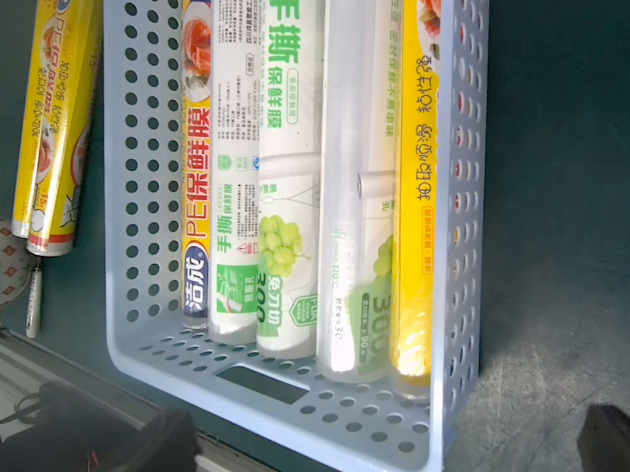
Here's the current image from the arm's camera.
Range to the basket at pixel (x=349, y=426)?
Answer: 206 mm
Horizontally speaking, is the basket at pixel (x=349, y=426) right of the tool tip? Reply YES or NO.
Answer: NO
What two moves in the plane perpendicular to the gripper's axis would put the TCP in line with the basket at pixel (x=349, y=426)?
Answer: 14 mm to the left, 97 mm down
